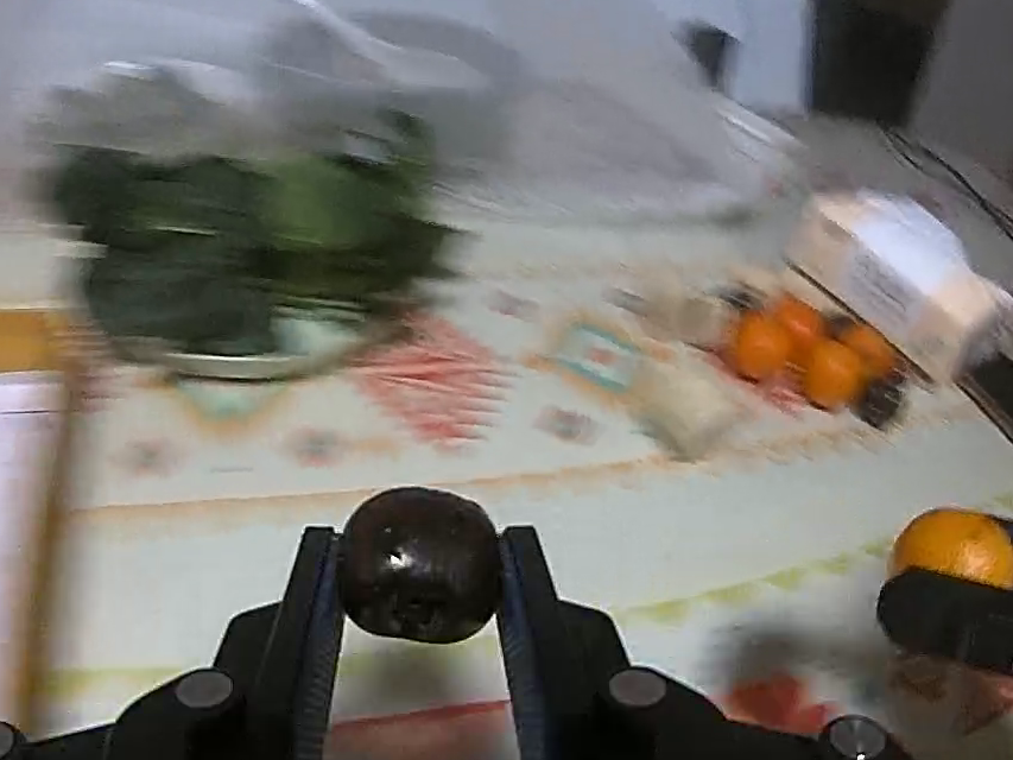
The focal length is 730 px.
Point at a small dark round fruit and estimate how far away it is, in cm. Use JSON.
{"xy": [420, 562], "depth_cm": 10.8}
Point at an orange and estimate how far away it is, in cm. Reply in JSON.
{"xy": [955, 548], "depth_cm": 12.6}
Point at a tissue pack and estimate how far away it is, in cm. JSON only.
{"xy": [893, 268], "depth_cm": 38.6}
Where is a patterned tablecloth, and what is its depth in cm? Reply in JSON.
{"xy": [311, 435], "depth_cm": 30.6}
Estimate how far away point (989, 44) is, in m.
1.64
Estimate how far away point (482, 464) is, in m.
0.30
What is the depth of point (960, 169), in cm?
73.2
